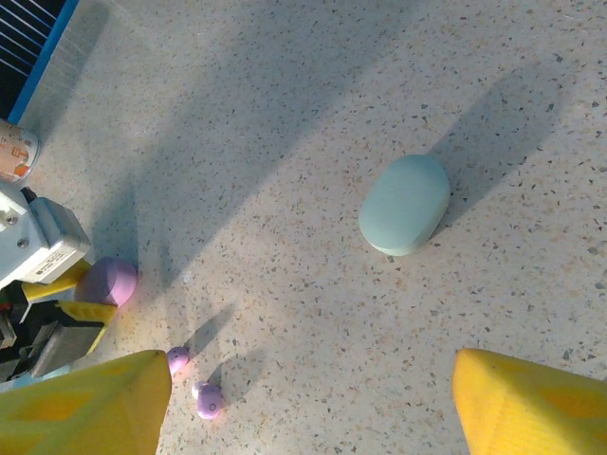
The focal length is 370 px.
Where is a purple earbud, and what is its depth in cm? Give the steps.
Pixel: (207, 393)
Opposite edges: (203, 382), (213, 418)
Apparent span = √((213 − 203)² + (418 − 382)²) = 37 px
Actual span ≈ 2.4 cm
Depth = focal length × actual span / apparent span = 370 × 2.4 / 37 = 24.0 cm
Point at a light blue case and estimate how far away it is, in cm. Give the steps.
Pixel: (405, 204)
Opposite edges: (379, 250), (432, 157)
Apparent span = √((432 − 379)² + (250 − 157)²) = 107 px
Actual span ≈ 6.0 cm
Depth = focal length × actual span / apparent span = 370 × 6.0 / 107 = 20.7 cm
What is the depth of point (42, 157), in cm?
48.6
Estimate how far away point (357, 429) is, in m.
0.207
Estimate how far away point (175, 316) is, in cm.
29.4
